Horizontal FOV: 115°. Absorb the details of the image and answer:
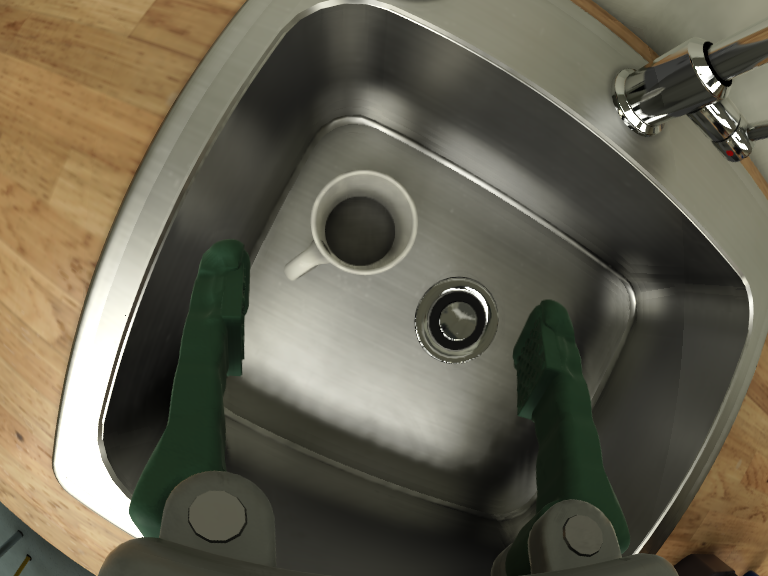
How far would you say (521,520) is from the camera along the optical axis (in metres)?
0.40

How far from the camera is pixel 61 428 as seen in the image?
188mm

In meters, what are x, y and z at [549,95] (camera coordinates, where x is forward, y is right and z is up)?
(0.210, 0.107, 0.125)

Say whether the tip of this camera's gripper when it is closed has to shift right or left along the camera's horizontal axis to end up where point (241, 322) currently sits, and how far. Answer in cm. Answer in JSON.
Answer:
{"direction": "left", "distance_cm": 4.0}

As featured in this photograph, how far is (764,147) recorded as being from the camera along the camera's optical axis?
0.21 metres

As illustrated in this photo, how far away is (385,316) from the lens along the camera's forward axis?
38.2 centimetres

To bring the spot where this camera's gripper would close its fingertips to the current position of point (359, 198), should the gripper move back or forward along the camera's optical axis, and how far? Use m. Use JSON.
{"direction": "forward", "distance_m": 0.229}

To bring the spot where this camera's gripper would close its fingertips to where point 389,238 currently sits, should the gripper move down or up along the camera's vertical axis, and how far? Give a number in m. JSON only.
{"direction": "up", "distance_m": 0.054}

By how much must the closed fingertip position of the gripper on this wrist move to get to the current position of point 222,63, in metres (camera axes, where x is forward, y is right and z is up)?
(0.052, -0.099, 0.140)

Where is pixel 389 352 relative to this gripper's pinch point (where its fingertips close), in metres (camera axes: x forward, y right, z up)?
(0.249, 0.003, -0.060)

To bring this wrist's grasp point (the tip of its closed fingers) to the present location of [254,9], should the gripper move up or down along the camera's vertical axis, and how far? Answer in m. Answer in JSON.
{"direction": "up", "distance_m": 0.179}

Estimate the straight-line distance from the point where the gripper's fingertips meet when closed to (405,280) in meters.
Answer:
0.25

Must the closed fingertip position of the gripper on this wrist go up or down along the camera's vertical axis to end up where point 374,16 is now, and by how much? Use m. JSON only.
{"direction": "up", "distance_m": 0.184}

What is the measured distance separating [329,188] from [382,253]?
110 millimetres

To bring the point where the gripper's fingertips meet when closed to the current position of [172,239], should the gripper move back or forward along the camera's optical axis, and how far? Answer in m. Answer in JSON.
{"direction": "forward", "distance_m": 0.067}

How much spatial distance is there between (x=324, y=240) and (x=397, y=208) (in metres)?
0.07

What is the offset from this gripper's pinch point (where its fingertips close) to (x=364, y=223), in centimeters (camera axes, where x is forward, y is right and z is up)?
(23.1, -2.2, 6.8)

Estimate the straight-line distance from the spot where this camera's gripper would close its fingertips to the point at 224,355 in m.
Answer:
0.06

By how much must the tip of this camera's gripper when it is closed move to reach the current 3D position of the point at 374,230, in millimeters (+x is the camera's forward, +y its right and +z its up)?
(233, -12, 61)

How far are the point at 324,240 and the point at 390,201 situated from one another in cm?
6.8
